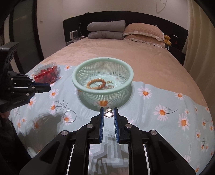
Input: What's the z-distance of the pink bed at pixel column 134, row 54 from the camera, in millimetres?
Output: 598mm
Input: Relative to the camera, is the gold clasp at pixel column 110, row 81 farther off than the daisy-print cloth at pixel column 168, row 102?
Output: yes
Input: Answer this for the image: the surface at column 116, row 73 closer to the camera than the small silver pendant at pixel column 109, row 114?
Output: no
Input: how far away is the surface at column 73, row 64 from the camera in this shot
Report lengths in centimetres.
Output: 46.4cm
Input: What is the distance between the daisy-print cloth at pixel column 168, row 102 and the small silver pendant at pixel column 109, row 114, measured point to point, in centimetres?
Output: 26.0cm
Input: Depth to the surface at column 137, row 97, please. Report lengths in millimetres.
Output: 276mm
